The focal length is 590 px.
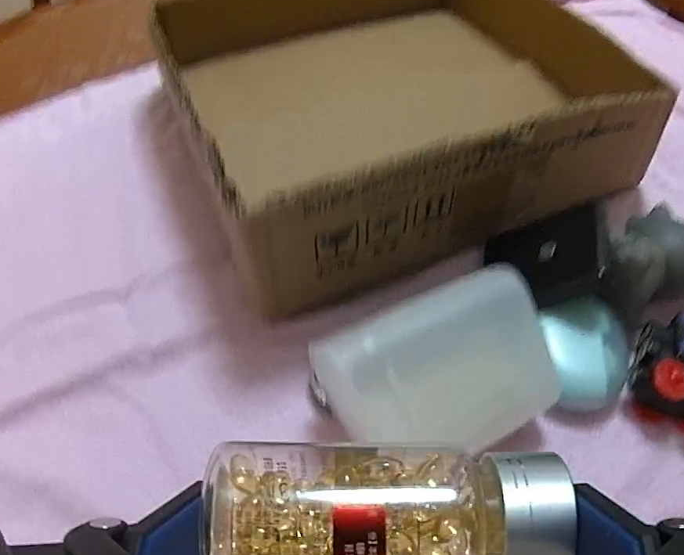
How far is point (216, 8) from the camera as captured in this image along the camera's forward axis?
37.8cm

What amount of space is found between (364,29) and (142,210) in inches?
9.00

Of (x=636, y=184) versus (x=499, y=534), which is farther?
(x=636, y=184)

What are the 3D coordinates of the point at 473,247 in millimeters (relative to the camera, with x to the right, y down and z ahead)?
(68, -16, 298)

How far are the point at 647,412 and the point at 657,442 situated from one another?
0.02 m

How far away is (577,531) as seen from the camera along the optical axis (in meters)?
0.11

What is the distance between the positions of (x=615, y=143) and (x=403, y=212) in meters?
0.13

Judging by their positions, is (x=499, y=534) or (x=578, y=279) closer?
(x=499, y=534)

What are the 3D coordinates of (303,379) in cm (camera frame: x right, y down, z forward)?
(-1.7, 4.4, 25.4)

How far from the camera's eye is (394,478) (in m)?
0.12

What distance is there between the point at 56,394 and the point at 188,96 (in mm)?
154

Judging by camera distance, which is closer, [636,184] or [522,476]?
[522,476]

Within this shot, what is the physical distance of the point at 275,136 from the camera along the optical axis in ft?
1.12

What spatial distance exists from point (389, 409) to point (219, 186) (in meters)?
0.11

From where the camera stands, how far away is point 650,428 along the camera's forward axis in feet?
0.76

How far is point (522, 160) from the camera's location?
261 millimetres

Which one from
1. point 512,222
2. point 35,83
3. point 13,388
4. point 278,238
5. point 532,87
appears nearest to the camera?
point 278,238

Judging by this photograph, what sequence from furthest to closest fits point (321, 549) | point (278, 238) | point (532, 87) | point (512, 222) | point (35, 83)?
point (35, 83)
point (532, 87)
point (512, 222)
point (278, 238)
point (321, 549)

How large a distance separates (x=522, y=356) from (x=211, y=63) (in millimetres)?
311

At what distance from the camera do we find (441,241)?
0.28 metres

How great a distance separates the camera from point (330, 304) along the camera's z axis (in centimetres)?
27.7

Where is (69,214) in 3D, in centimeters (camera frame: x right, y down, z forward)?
(-16.4, -4.2, 32.4)

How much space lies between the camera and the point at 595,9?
49.2 cm
